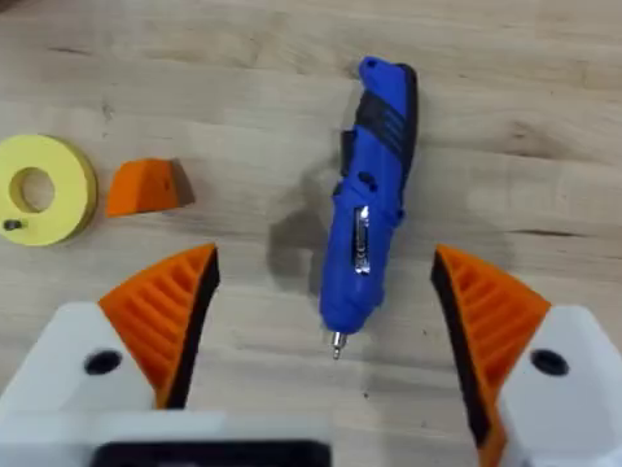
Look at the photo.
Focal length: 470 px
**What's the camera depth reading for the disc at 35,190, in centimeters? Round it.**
39

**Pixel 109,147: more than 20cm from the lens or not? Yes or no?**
Yes.

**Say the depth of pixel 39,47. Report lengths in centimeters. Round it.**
38

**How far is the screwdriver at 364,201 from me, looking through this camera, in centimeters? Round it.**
35

